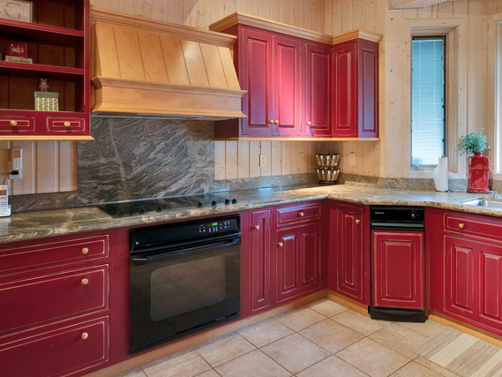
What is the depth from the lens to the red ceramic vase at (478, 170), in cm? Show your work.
Edges: (478, 152), (477, 192)
True size across the view ≈ 34.4 cm
Apparent size = √((478 - 477)² + (192 - 152)²) = 40 px
Focal length ≈ 380 px
Distance = focal length × true size / apparent size = 380 × 34.4 / 40 = 326.8 cm
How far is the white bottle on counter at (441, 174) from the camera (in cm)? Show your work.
Edges: (441, 156), (442, 192)
True size across the view ≈ 31.3 cm
Apparent size = √((442 - 441)² + (192 - 156)²) = 36 px
Distance = focal length × true size / apparent size = 380 × 31.3 / 36 = 330.4 cm
